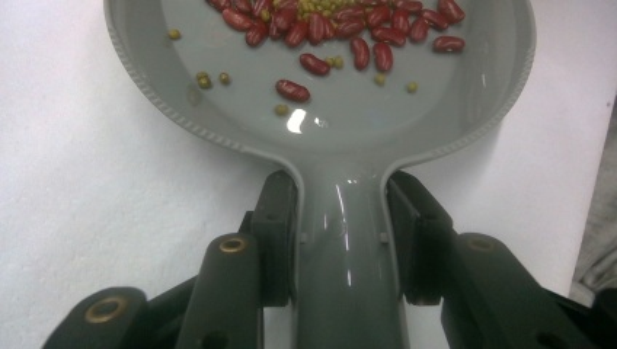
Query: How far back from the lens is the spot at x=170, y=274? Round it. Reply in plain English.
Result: The spot at x=170, y=274 appears at a camera distance of 11 centimeters.
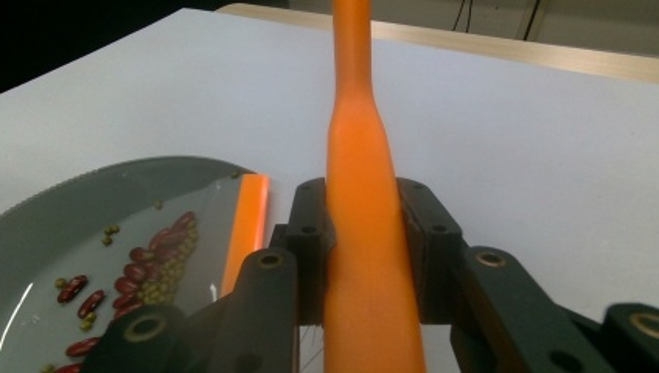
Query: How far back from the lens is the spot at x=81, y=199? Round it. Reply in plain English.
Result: The spot at x=81, y=199 appears at a camera distance of 21 centimeters.
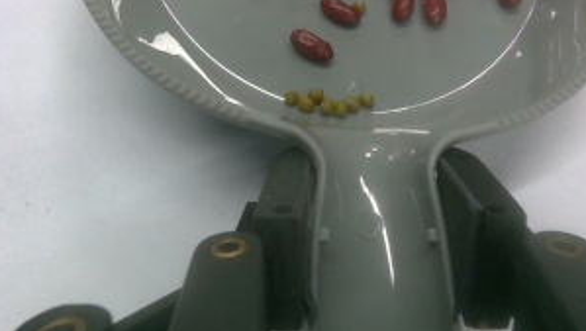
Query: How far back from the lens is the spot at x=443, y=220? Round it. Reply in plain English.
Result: The spot at x=443, y=220 appears at a camera distance of 8 centimeters.
